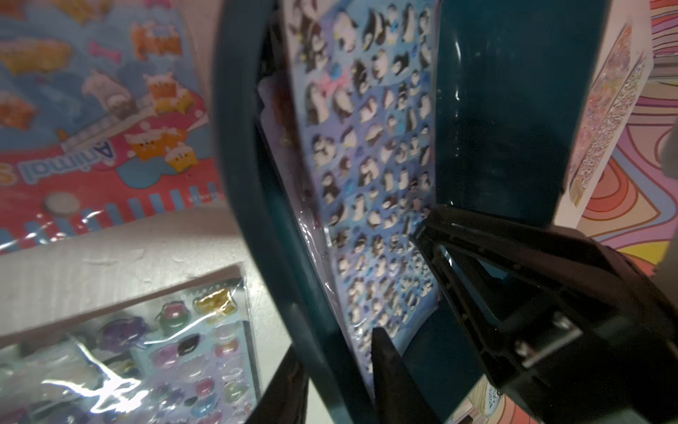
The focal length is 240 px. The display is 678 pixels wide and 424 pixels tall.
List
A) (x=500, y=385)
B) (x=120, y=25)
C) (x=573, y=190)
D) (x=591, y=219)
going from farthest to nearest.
(x=591, y=219) → (x=573, y=190) → (x=500, y=385) → (x=120, y=25)

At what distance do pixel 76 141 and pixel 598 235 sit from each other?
2.633 ft

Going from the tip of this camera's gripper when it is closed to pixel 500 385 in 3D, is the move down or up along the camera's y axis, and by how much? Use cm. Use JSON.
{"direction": "down", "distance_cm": 3.3}

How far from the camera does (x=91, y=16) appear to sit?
0.217 ft

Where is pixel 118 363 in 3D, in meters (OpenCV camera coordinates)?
(-0.093, 0.060, 0.099)

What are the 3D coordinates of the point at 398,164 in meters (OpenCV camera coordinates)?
(0.033, -0.023, 0.132)

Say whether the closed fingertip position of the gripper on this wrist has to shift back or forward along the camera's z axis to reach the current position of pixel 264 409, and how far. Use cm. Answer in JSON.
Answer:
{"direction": "back", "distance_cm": 3.7}

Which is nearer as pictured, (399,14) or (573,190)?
(399,14)

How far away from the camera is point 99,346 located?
0.305 ft

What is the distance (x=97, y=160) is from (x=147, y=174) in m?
0.01

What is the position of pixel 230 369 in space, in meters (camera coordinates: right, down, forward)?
(-0.061, 0.083, 0.131)

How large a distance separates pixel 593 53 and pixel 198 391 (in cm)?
25.7

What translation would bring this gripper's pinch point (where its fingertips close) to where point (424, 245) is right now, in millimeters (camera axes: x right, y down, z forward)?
(50, -30, 44)

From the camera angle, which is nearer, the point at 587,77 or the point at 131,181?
the point at 131,181

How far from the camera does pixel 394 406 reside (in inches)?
2.42

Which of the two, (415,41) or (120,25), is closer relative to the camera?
(120,25)

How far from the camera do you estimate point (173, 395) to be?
0.384ft

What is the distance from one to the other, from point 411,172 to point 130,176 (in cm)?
13.0

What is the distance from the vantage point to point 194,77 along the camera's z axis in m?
0.08

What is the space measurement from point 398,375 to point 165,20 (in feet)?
0.41

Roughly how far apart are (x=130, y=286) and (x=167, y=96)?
70 millimetres

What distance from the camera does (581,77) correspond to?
12.2cm

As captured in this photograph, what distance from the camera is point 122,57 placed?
7.2cm

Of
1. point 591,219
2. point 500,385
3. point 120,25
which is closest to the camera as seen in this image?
point 120,25

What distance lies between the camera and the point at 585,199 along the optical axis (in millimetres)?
473

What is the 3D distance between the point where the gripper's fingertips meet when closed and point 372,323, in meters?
0.07

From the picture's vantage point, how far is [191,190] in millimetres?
93
